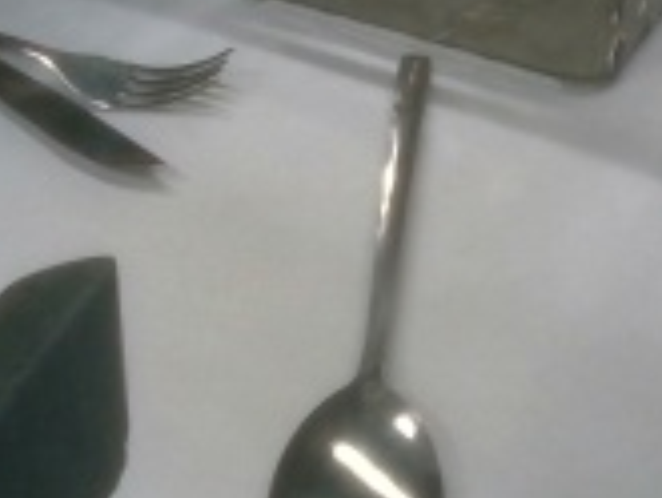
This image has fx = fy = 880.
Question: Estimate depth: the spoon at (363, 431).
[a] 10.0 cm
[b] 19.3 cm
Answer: b

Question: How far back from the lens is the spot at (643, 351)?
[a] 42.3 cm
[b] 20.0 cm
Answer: b

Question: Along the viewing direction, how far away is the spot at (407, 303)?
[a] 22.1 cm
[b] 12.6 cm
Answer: a

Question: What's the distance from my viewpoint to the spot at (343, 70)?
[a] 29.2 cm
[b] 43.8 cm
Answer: a

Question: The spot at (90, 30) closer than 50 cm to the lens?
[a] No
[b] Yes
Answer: b

